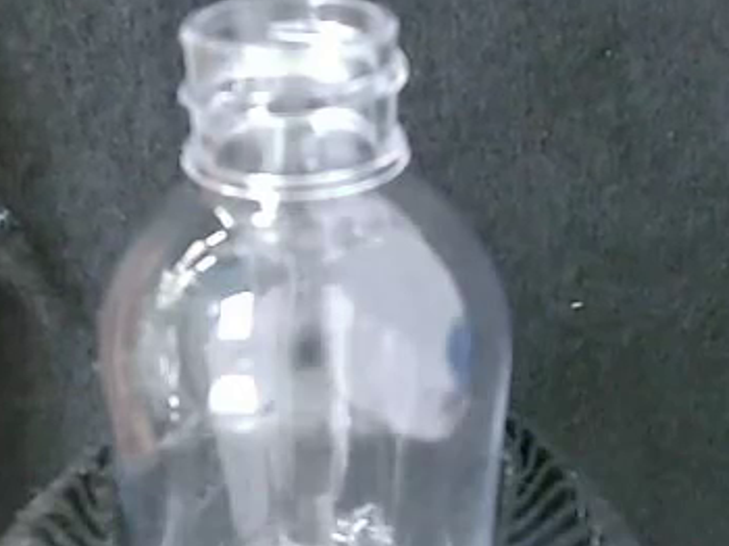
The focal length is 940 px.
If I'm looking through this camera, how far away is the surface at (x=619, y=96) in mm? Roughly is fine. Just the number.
165

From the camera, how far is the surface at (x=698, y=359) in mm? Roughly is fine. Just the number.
162

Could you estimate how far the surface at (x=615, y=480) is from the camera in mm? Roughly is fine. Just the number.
161

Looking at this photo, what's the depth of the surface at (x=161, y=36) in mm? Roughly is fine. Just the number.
167

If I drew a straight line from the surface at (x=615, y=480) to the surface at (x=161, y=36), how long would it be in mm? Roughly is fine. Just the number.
110

